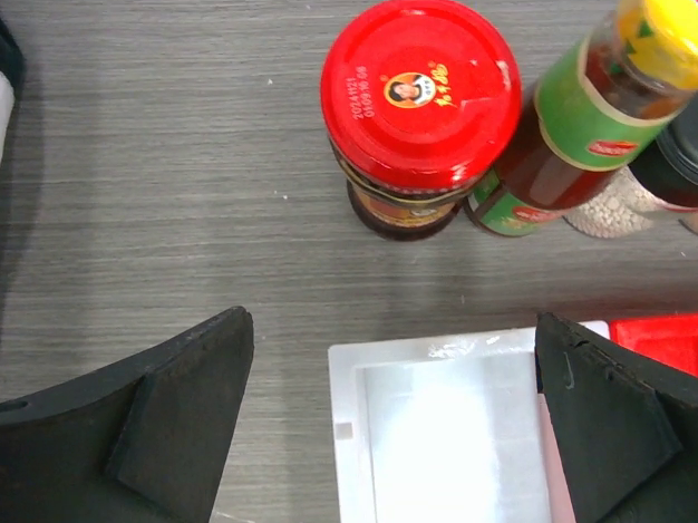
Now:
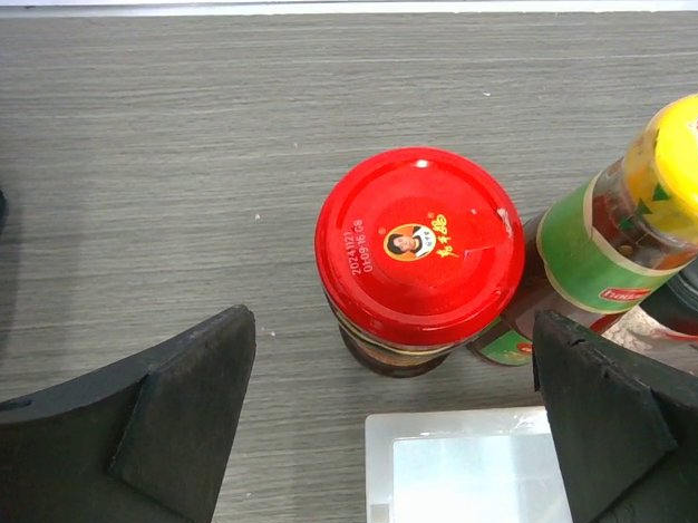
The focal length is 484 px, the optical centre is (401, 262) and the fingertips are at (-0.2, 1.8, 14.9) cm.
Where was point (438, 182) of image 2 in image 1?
[442, 32]
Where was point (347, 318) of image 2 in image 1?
[349, 161]
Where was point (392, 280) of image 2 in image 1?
[391, 125]
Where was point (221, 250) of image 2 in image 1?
[235, 114]
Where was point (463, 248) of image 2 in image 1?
[461, 98]
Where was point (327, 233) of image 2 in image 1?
[331, 79]
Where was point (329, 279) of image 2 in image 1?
[332, 123]
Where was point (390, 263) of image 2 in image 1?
[390, 109]
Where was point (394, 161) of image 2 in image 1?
[399, 8]
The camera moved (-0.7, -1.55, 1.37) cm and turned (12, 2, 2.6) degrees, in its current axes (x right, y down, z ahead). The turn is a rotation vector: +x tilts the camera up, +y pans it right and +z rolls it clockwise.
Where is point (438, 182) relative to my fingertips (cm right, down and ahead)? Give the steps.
Match in image 1: (442, 32)
Lens distortion: small
Without the rotation = (442, 32) rotated by (-12, -2, -2.6) degrees = (415, 146)
Parallax in y = 146 - 182 = -36 px
Pixels from centre = 146 - 262 = -116 px
Depth = (focal length * move down - pixels from centre * move ahead) / parallax = (484 * (-1.55) - (-116) * 1.37) / (-36) = (-750.2 - (-158.92)) / (-36) = -591.28 / (-36) = 16.4 cm
Right of the camera = (x - centre x) * depth / focal length = (438 - 401) * 16.4 / 484 = 1.3 cm
Down from the camera = (y - centre y) * depth / focal length = (182 - 262) * 16.4 / 484 = -2.7 cm
From the fingertips = (right, down, depth) - fingertips = (1.3, -2.7, 16.4) - (-0.2, 1.8, 14.9) = (1.5, -4.5, 1.5) cm
Would the fingertips close on that exact spot? no
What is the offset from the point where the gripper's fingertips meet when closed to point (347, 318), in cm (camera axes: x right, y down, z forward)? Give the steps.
Match in image 1: (349, 161)
Lens distortion: small
Without the rotation = (349, 161) rotated by (-12, -2, -2.6) degrees = (331, 266)
Parallax in y = 266 - 318 = -52 px
Pixels from centre = 266 - 262 = 4 px
Depth = (focal length * move down - pixels from centre * move ahead) / parallax = (484 * (-1.55) - 4 * 1.37) / (-52) = (-750.2 - 5.48) / (-52) = -755.68 / (-52) = 14.5 cm
Right of the camera = (x - centre x) * depth / focal length = (347 - 401) * 14.5 / 484 = -1.6 cm
Down from the camera = (y - centre y) * depth / focal length = (318 - 262) * 14.5 / 484 = 1.7 cm
From the fingertips = (right, down, depth) - fingertips = (-1.6, 1.7, 14.5) - (-0.2, 1.8, 14.9) = (-1.4, -0.1, -0.4) cm
Would the fingertips close on that exact spot? yes
